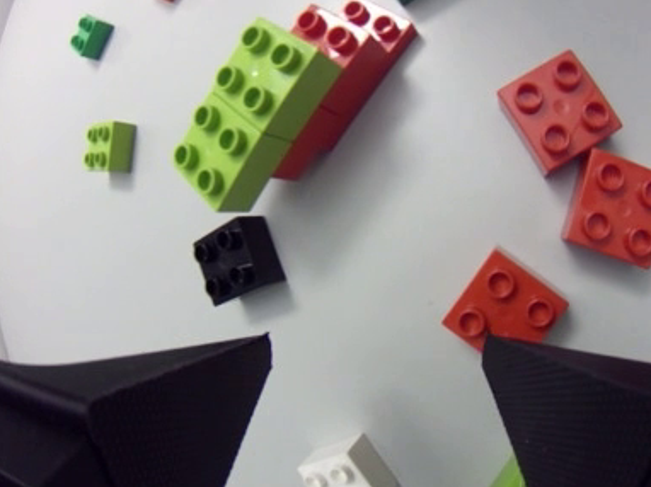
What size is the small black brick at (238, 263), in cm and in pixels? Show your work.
True size ≈ 2.9 cm
Opposite edges: (225, 225), (248, 291)
Apparent size = √((248 − 225)² + (291 − 225)²) = 70 px
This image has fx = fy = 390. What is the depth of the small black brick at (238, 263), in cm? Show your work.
Depth = focal length × true size ÷ apparent size = 390 × 2.9 ÷ 70 = 16.2 cm
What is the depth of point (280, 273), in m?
0.167
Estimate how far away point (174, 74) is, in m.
0.189
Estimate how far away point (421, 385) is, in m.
0.151
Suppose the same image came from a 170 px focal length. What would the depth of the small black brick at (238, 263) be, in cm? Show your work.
Depth = focal length × true size ÷ apparent size = 170 × 2.9 ÷ 70 = 7.0 cm
